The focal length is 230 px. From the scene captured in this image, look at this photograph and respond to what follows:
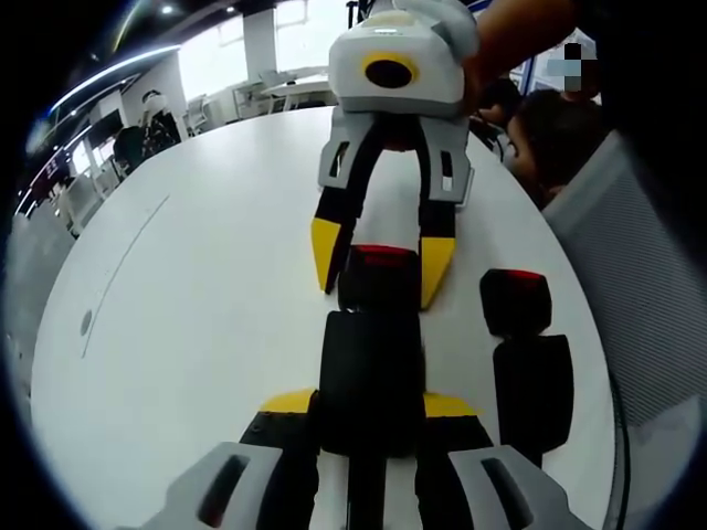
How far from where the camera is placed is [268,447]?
5.8 centimetres

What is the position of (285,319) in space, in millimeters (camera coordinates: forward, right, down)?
(151, -54, 25)

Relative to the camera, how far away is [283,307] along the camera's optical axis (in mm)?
157

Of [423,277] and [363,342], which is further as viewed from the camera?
[423,277]

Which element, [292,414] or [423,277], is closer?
[292,414]

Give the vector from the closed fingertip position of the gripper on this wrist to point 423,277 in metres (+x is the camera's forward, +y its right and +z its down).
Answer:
(0.025, 0.032, -0.062)

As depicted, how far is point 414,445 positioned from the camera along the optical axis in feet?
0.29

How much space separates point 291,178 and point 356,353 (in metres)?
0.24

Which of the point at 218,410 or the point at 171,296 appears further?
the point at 171,296

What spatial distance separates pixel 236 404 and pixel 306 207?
18.7 centimetres

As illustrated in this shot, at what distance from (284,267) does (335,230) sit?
0.06 metres

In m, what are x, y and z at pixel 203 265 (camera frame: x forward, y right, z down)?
(0.180, -0.150, -0.016)

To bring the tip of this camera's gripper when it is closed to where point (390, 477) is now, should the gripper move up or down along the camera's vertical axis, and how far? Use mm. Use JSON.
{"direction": "down", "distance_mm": 48}

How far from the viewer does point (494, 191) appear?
252mm

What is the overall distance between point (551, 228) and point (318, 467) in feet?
1.15

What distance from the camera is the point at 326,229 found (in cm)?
14.6

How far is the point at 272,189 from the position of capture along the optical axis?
0.810 ft

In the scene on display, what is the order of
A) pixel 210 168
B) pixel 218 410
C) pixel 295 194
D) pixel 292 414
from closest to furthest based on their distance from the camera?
pixel 292 414 → pixel 218 410 → pixel 295 194 → pixel 210 168

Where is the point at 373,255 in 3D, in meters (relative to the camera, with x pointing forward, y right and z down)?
(0.145, 0.005, -0.017)

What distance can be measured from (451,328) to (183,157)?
26.30 inches

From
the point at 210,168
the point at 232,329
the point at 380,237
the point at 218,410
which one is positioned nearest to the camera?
the point at 218,410

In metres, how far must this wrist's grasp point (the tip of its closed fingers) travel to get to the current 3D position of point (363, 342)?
0.03

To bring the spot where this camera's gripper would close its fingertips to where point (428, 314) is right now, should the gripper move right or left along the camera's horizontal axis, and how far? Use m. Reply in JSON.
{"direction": "right", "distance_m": 0.039}

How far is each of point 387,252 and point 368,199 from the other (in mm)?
107

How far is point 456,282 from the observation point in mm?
170

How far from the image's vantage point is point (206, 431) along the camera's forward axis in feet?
0.33

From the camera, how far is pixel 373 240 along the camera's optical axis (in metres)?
0.19
